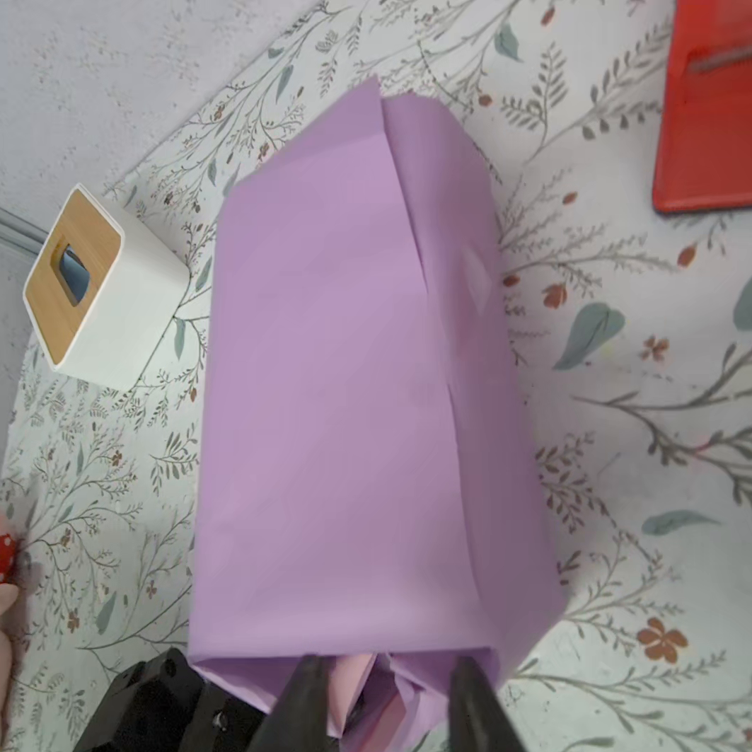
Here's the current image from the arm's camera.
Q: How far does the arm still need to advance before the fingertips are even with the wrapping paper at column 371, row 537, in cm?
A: 6.0 centimeters
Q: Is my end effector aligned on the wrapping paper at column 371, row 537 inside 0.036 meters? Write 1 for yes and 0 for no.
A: 1
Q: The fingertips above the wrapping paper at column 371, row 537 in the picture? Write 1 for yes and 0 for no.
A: 0
